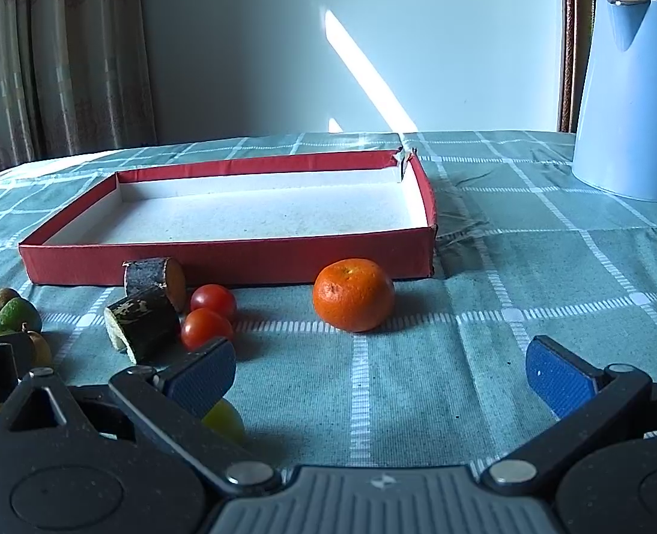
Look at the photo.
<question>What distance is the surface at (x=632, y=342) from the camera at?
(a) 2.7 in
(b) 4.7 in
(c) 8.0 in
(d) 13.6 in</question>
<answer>(c) 8.0 in</answer>
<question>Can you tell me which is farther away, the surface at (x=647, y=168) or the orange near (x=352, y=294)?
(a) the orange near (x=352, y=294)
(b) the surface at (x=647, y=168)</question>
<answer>(b) the surface at (x=647, y=168)</answer>
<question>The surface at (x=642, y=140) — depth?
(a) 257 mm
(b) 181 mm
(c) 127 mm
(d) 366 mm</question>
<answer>(d) 366 mm</answer>
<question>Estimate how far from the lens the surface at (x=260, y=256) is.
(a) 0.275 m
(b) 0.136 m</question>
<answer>(a) 0.275 m</answer>
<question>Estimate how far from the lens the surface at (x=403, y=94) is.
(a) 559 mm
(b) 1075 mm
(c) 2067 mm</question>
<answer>(b) 1075 mm</answer>
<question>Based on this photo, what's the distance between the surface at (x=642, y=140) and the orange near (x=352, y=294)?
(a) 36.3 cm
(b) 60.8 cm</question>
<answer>(a) 36.3 cm</answer>
